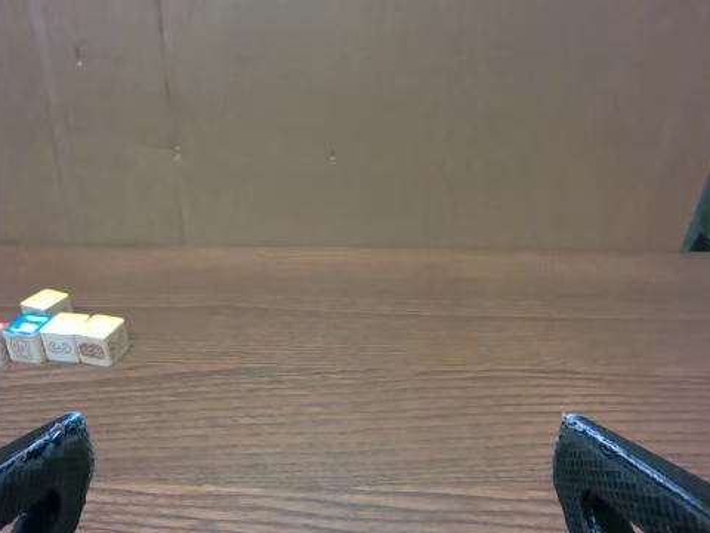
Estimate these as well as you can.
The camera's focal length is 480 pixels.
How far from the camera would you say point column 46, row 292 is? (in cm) 43.4 centimeters
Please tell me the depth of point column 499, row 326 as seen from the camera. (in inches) 18.9 inches
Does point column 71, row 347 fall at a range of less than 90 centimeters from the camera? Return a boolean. True
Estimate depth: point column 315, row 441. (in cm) 33.4 centimeters
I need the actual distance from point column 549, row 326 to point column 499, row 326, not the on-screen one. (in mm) 50 millimeters
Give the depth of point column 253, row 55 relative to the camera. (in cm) 53.2 centimeters
